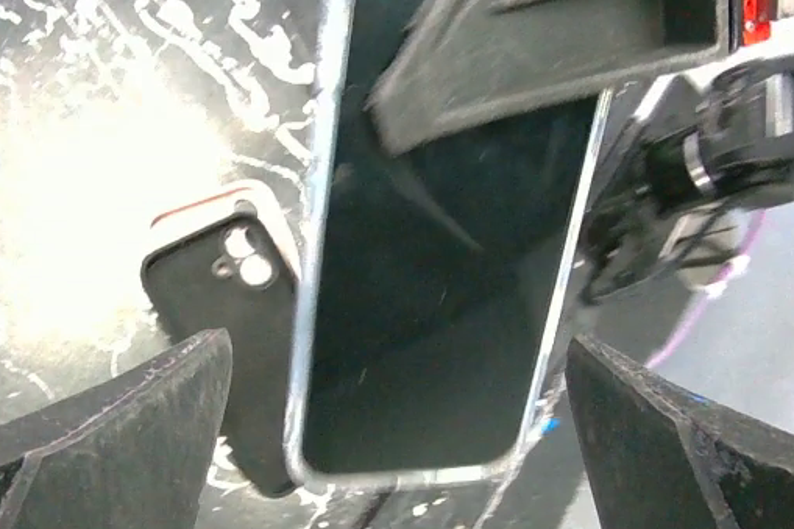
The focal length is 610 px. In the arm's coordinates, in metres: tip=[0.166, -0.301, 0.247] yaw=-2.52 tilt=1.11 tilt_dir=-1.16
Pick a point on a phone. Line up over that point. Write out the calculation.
Phone: pixel (439, 252)
Spot straight below the gripper: (381, 350)
Error right in the picture: about 0.010 m
Error up in the picture: about 0.025 m
Picture right, in the arm's axes = (cos(yaw), sin(yaw)) = (cos(-2.52), sin(-2.52)) = (-0.813, -0.582)
Picture up, in the arm's axes = (-sin(yaw), cos(yaw)) = (0.582, -0.813)
Move = error right * picture right + error up * picture up = 0.010 * (-0.813, -0.582) + 0.025 * (0.582, -0.813) = (0.006, -0.026) m
Goal = tip + move = (0.166, -0.301) + (0.006, -0.026) = (0.172, -0.327) m
Distance to move = sqrt(0.006^2 + (-0.026)^2) = 0.027 m
Lined up before the move (within 0.02 m)? 0.027 >= 0.02, so no
